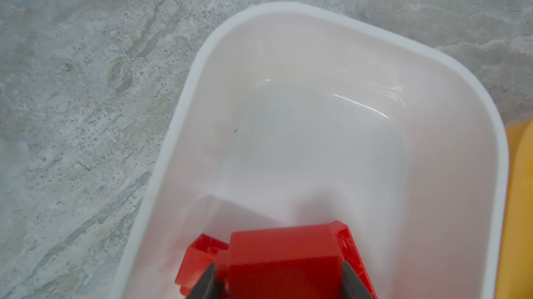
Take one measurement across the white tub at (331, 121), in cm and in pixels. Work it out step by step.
Real size ≈ 16.9 cm
Edge pixels: (152, 175), (507, 175)
Apparent size = 507 - 152 = 355 px
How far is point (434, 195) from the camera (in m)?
0.15
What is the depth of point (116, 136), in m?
0.17
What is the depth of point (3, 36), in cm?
17.9
